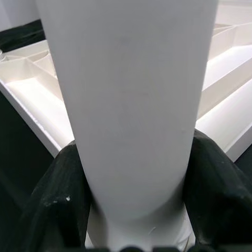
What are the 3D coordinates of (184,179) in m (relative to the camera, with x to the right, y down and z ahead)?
(0.019, 0.017, 0.070)

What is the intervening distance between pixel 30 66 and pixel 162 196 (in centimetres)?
30.1

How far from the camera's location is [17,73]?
298 mm

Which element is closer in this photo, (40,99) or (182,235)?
(182,235)

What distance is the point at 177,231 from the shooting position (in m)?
0.081

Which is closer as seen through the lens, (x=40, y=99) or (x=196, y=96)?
(x=196, y=96)

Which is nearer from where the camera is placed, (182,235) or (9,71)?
(182,235)

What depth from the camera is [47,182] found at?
6.0 centimetres

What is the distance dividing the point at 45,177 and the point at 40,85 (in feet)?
0.836

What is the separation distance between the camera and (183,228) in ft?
0.273

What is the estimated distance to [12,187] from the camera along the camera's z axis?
0.559ft

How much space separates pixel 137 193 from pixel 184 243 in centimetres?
3.9

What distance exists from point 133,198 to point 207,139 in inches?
1.21

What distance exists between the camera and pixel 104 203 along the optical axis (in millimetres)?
68

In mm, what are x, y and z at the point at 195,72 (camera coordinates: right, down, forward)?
(17, -13, 54)

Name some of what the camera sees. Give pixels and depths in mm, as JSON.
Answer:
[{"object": "table leg", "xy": [131, 105], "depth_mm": 52}]

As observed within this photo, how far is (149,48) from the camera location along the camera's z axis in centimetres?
5.0

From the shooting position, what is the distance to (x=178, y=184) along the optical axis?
0.222 ft
